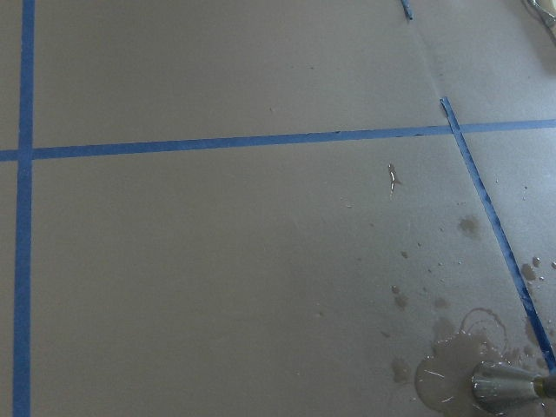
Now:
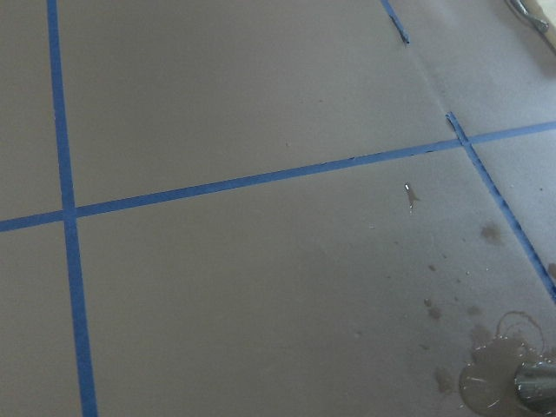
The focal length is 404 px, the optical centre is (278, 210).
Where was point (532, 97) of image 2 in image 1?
[531, 93]
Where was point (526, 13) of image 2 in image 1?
[535, 4]
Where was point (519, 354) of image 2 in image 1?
[480, 352]
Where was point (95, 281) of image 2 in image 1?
[44, 230]
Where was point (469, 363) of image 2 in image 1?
[428, 356]
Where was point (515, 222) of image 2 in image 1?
[495, 218]
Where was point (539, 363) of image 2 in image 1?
[499, 363]
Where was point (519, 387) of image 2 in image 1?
[475, 385]
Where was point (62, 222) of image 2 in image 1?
[16, 162]
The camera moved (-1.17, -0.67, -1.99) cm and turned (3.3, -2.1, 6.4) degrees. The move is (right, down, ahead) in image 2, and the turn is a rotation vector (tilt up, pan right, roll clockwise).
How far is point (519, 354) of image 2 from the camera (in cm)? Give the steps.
Match in image 1: (480, 352)
Lens distortion: small
Corrected for the turn = (480, 352) rotated by (-3.3, 2.1, -6.4) degrees = (520, 356)
Shift in y = 356 - 354 = 2 px, too small to triangulate
Depth: about 34.1 cm
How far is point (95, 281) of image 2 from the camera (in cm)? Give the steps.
Match in image 1: (44, 230)
Lens distortion: small
Corrected for the turn = (44, 230) rotated by (-3.3, 2.1, -6.4) degrees = (67, 278)
Shift in x = 67 - 95 = -28 px
Pixels from centre = 67 - 278 = -211 px
Depth = (focal length * move right - pixels from centre * move ahead) / shift = (404 * (-1.17) - (-211) * (-1.99)) / (-28) = (-472.68 - 419.89) / (-28) = -892.57 / (-28) = 31.9 cm
